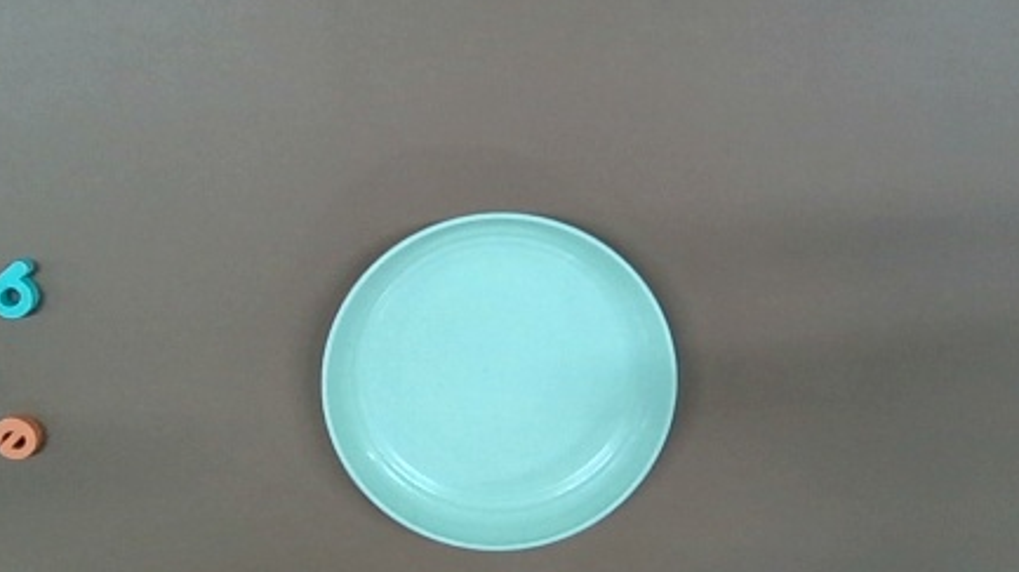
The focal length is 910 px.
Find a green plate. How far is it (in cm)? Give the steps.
Location: (500, 380)
Endpoints: (375, 505), (622, 259)
Size in the image = sqrt((622 - 375)**2 + (505 - 259)**2) = 349 px
Real size ~ 19.9 cm
Distance from the camera = focal length * real size / size in the image = 910 * 19.9 / 349 = 51.9 cm
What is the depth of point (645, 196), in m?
0.515
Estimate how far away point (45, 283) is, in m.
0.510
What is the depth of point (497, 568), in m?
0.560
